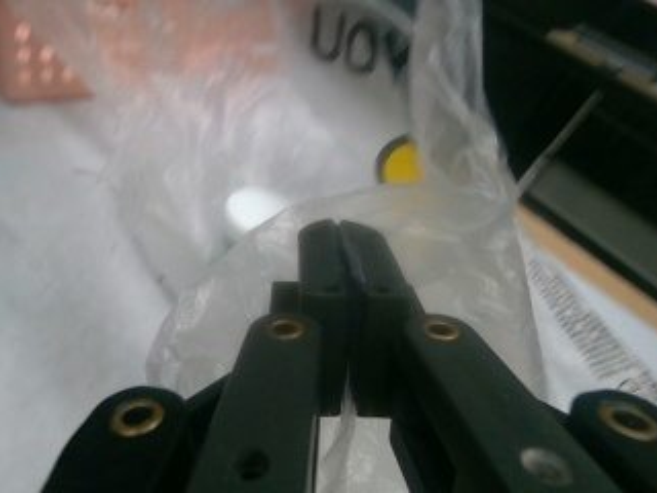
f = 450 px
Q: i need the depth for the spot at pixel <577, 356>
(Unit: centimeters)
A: 33.4
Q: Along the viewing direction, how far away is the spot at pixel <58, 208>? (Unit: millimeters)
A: 255
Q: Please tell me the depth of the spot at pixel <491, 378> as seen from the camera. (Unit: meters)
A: 0.062
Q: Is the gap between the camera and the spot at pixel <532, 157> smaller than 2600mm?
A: yes
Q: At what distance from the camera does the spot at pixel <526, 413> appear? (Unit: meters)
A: 0.056
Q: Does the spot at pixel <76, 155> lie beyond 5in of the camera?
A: yes
